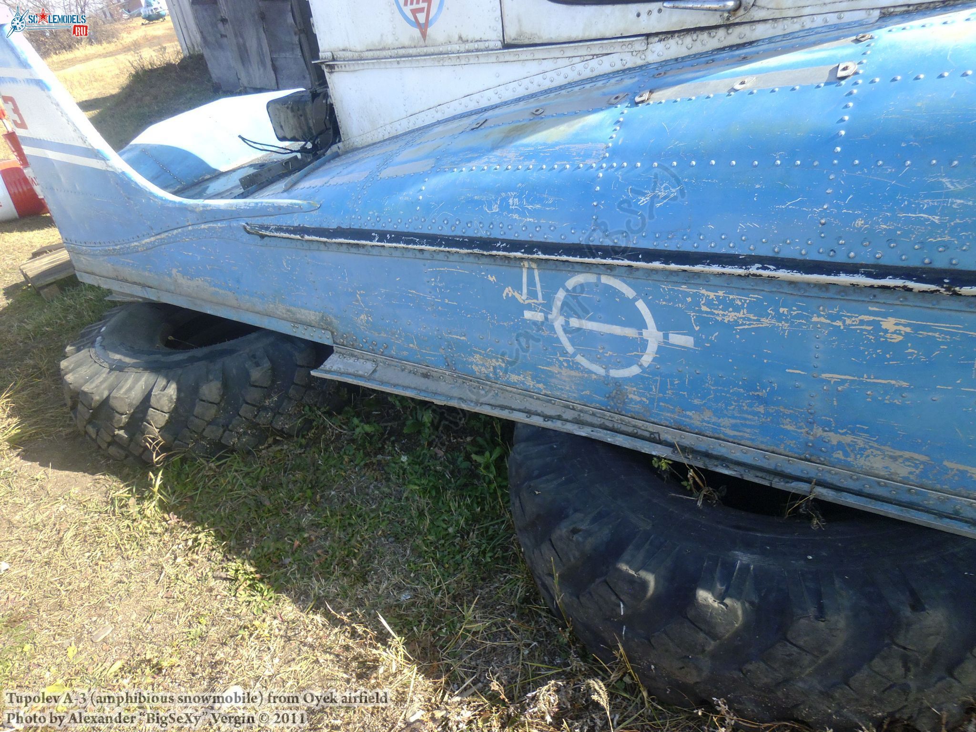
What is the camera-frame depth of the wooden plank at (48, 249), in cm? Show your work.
Edges: (28, 258), (64, 246)
Real size across the line of sight ~ 37.2 cm
Size in pixels = sqrt((64 - 28)**2 + (258 - 246)**2) = 38 px
Focal length ~ 610 px
Distance from the camera = focal length * real size / size in pixels = 610 * 37.2 / 38 = 597.2 cm
